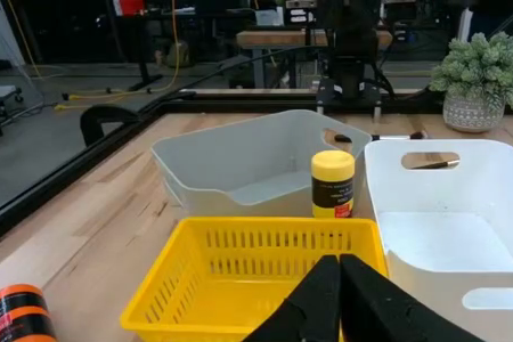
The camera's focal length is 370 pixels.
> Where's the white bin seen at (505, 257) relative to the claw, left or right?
Right.
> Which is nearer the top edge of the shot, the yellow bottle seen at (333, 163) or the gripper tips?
The yellow bottle seen at (333, 163).
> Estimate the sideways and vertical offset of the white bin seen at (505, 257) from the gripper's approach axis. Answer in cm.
Right by 16.6 centimetres, then down by 9.8 centimetres.
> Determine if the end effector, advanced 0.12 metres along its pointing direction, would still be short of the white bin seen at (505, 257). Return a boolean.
True
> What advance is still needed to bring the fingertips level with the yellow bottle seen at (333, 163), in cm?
18.1 centimetres.
